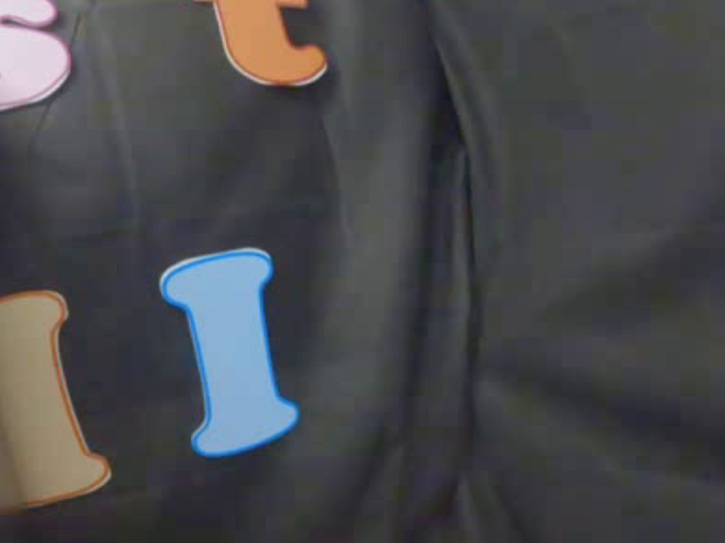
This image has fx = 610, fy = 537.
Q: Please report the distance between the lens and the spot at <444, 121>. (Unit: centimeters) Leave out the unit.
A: 90.5
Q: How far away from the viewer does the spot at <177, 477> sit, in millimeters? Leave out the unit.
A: 715
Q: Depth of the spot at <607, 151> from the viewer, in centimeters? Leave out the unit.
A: 70.3
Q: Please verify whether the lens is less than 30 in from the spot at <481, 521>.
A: No.
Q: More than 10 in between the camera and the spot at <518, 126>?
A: Yes.
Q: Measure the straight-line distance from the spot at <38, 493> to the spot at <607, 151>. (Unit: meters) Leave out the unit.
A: 0.877
